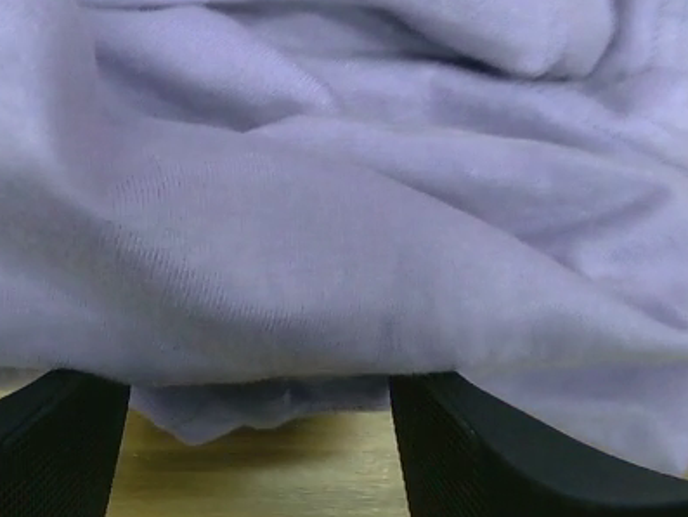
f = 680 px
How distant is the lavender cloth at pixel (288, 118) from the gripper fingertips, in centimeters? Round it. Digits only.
5

